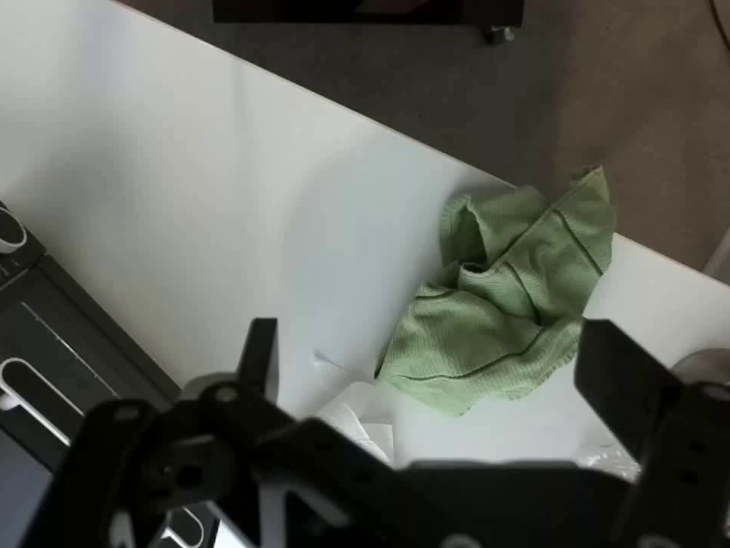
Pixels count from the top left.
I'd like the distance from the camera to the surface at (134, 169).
0.532 m
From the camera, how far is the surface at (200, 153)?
0.537 m
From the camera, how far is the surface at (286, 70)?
1.262 m
